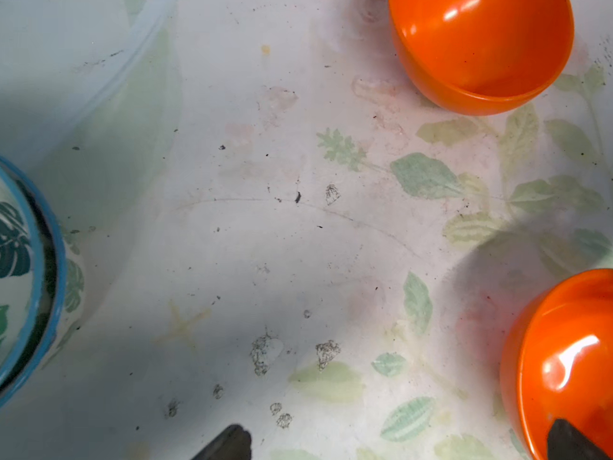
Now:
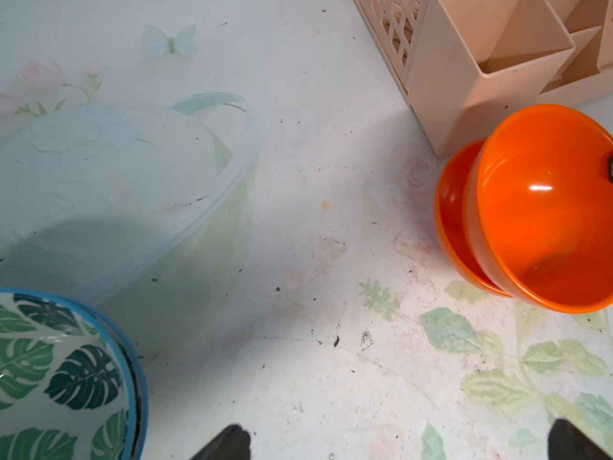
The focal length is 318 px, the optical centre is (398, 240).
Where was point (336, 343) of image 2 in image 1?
[298, 199]
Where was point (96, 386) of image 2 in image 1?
[19, 252]
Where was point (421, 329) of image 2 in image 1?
[393, 177]
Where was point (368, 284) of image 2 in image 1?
[327, 135]
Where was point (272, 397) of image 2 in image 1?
[233, 258]
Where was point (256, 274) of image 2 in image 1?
[195, 133]
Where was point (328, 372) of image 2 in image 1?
[293, 229]
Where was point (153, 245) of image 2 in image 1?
[66, 110]
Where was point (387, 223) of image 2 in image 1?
[342, 68]
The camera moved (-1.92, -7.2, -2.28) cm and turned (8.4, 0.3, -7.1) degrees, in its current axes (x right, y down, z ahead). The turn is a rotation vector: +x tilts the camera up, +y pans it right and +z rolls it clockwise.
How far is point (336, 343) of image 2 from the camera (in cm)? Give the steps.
In image 1: (298, 199)
Lens distortion: small, but non-square pixels can throw off triangulation
Estimated depth ≈ 23.1 cm
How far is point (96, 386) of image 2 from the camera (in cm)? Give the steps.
In image 1: (19, 252)
Lens distortion: small, but non-square pixels can throw off triangulation
Estimated depth ≈ 18.0 cm
